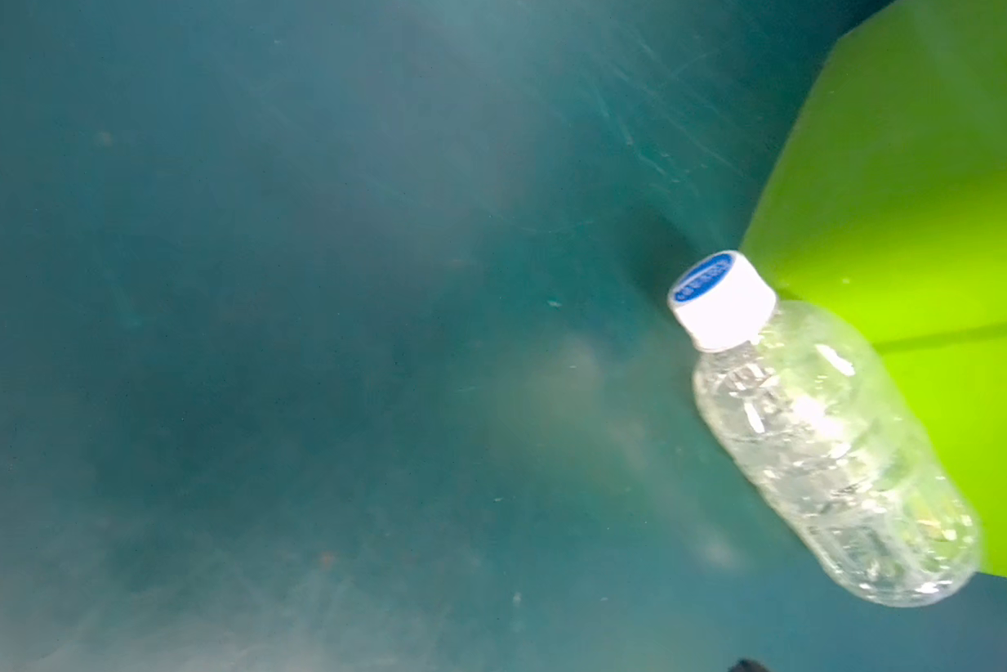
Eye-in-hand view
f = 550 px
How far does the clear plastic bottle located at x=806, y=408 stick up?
~0.062m
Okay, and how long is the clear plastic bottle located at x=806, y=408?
~0.164m
